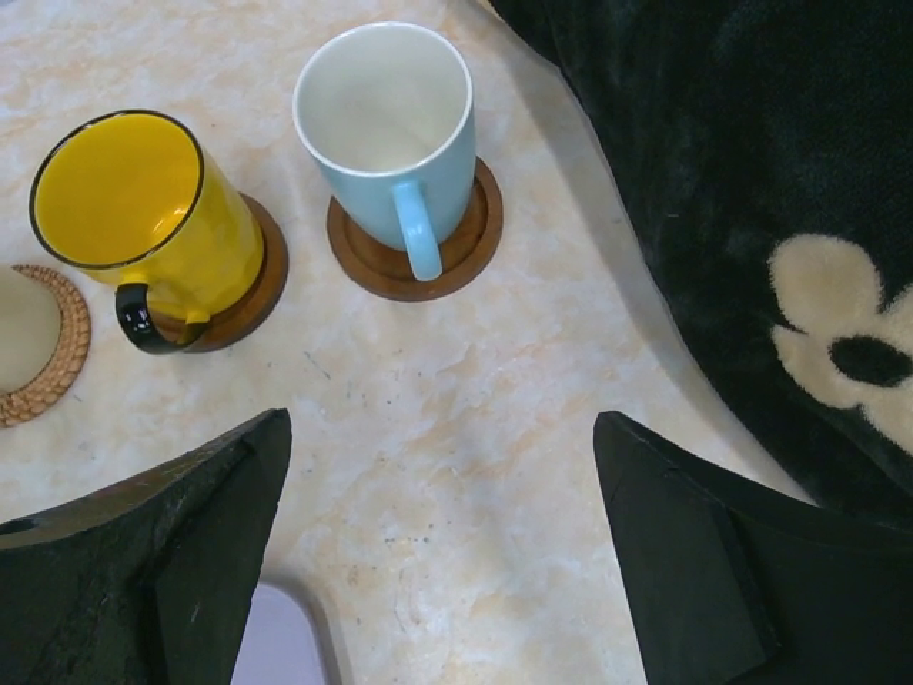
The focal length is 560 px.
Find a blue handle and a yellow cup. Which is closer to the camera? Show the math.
Blue handle: at (420, 239), depth: about 23.7 cm
Yellow cup: at (131, 203), depth: about 31.9 cm
Depths: 23.7 < 31.9
Closer to the camera: blue handle
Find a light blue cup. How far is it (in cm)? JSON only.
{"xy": [381, 103], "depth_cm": 29.4}
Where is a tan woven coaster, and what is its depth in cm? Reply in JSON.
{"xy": [30, 400], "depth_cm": 33.7}
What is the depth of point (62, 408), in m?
0.34
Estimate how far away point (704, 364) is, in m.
0.28
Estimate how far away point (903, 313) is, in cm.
17.6
